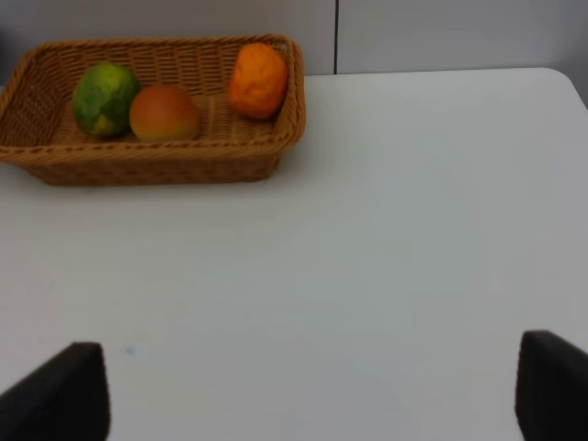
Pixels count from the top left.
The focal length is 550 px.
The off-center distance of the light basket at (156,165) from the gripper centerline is 129 millimeters left.
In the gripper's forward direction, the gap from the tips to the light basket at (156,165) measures 397 millimeters.
